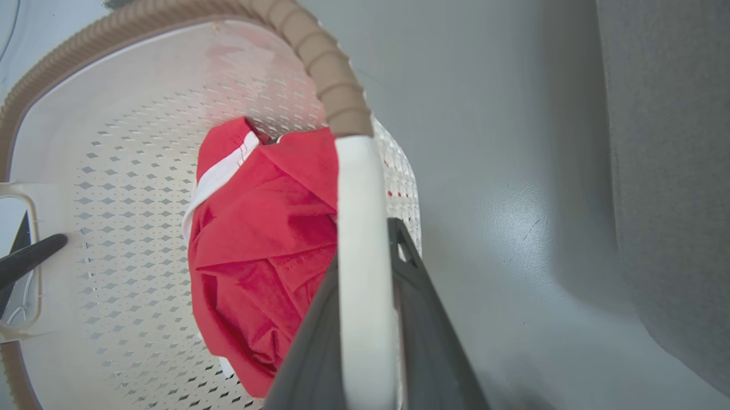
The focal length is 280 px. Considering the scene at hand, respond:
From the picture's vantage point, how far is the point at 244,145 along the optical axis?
16.6 centimetres

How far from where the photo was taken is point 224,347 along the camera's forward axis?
0.154 m

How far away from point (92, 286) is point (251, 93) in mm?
194

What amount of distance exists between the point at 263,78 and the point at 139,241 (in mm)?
178

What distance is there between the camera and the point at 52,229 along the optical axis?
180 millimetres

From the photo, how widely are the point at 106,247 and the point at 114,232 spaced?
13mm

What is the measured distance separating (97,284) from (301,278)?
19.0 cm

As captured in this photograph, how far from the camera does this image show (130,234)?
215 millimetres

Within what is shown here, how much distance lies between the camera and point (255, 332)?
5.70 inches

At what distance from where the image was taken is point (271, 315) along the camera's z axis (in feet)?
0.445

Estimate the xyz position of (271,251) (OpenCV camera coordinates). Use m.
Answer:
(-0.044, 0.023, 0.132)

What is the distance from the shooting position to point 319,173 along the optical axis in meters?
0.137

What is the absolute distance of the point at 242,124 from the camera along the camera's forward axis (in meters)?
0.174

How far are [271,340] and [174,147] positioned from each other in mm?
166

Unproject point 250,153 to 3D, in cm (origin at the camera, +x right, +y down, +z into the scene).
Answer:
(-6.5, -2.9, 15.9)

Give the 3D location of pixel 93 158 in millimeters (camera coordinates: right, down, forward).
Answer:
(-188, -32, 185)

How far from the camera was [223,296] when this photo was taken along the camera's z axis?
15.1 centimetres

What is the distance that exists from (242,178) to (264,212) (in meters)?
0.034
